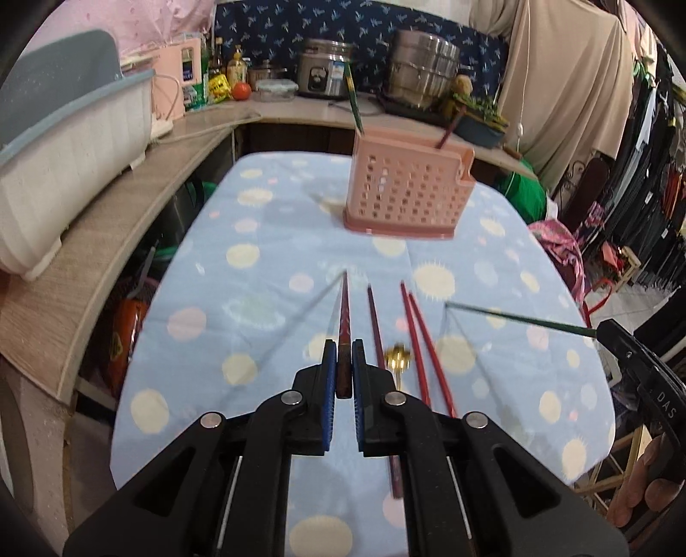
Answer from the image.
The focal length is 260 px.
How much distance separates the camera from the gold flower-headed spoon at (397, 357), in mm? 255 millimeters
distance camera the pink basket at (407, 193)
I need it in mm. 343 millimeters
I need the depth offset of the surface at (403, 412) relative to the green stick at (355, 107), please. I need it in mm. -222 millimeters
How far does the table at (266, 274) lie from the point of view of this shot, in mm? 312 millimeters
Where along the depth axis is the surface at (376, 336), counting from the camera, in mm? 276 millimeters
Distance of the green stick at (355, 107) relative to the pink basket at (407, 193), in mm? 138 millimeters
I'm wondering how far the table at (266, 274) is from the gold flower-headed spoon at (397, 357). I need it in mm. 180 millimeters
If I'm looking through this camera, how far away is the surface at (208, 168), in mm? 696 millimeters
